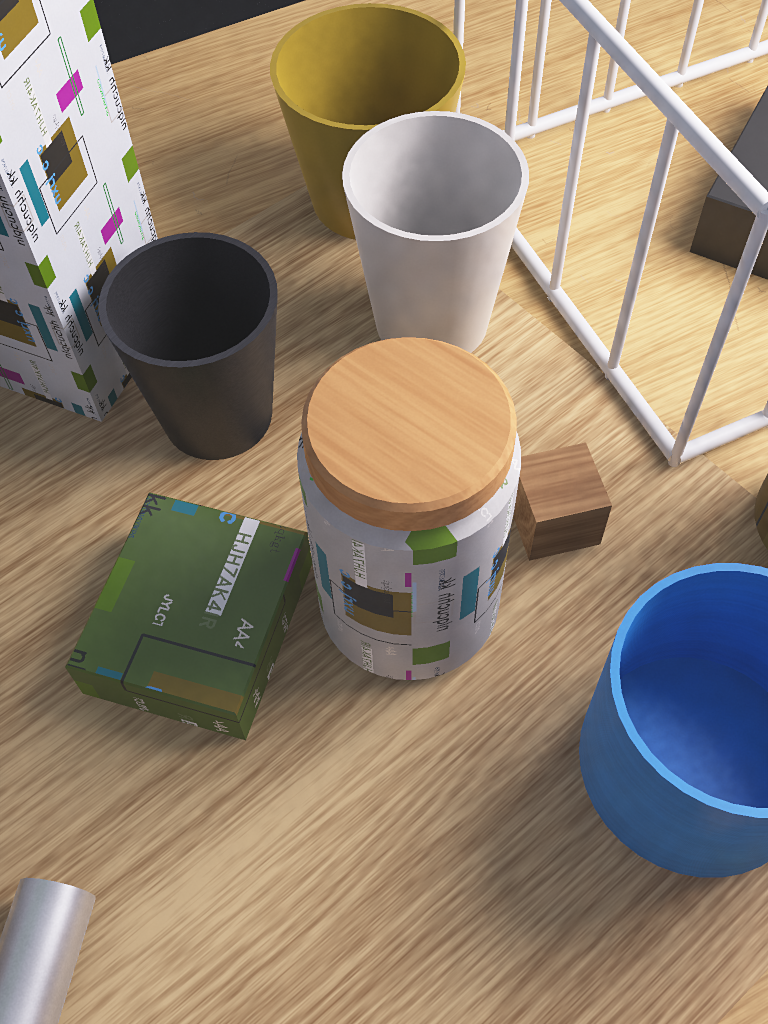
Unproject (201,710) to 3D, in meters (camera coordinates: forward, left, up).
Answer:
(0.410, 0.068, -0.074)

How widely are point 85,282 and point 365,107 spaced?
7.84 inches

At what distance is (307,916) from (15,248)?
10.61 inches

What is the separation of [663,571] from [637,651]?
5.7 centimetres

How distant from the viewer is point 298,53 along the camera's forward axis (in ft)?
1.74

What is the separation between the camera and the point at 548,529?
1.460 feet

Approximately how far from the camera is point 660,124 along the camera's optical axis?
605mm

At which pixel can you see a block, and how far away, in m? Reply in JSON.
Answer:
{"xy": [560, 502], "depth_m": 0.442}

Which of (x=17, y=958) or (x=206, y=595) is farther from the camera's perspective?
(x=206, y=595)

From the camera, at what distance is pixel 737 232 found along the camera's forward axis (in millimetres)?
529

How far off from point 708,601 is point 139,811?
0.735 feet

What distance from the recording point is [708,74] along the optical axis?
2.038 ft

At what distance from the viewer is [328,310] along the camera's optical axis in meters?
0.54

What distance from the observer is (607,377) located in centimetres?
51.0

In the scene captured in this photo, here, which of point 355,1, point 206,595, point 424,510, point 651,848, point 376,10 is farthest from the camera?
point 355,1

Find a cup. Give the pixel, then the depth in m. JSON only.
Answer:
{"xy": [358, 87], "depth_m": 0.562}

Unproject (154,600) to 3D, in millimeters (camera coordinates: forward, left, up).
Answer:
(427, 89, -34)

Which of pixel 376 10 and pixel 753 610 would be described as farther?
pixel 376 10

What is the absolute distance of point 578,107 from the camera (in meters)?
0.44
